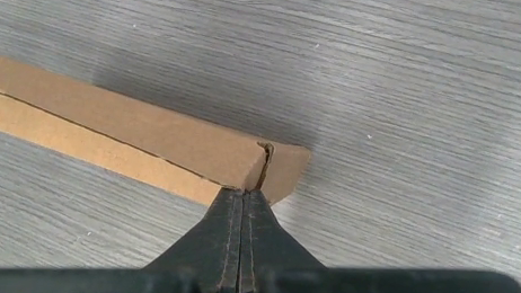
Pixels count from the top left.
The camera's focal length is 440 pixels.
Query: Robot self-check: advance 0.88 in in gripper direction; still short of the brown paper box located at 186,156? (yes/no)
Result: No
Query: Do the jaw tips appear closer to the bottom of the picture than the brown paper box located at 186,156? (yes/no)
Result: Yes
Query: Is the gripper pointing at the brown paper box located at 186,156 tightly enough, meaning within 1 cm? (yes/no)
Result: No
